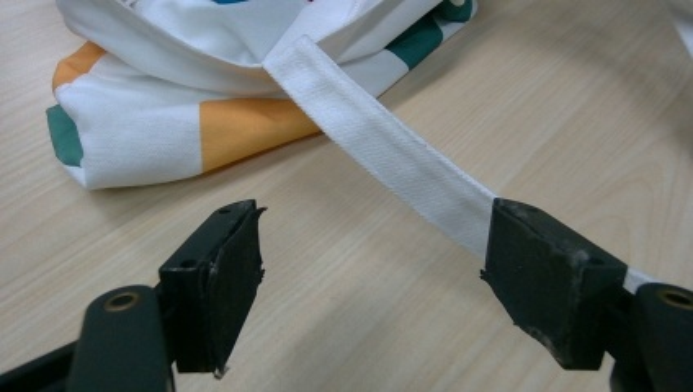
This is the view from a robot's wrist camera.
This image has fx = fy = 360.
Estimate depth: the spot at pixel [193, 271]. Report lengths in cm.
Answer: About 6.5 cm.
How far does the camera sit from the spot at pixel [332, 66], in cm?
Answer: About 15.2 cm.
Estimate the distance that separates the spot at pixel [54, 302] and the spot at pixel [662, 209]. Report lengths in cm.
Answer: About 27.4 cm.
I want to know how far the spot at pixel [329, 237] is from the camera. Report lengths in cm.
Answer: About 16.1 cm.
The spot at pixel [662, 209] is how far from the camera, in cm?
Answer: About 16.8 cm.
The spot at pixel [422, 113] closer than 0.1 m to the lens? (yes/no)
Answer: No.
